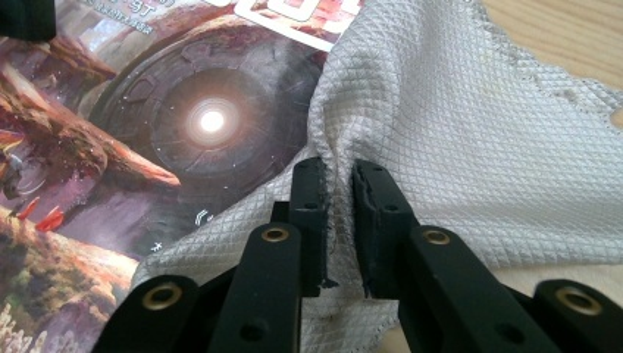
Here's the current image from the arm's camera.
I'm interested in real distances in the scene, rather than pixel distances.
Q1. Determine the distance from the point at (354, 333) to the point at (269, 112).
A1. About 3.4 inches

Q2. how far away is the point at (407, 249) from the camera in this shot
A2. About 2.6 inches

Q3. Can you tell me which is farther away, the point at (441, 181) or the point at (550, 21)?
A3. The point at (550, 21)

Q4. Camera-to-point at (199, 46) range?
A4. About 5.5 inches

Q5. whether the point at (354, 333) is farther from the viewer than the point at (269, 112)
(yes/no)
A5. No

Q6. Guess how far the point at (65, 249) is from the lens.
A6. About 4.8 inches

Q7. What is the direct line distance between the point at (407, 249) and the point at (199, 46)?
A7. About 4.9 inches

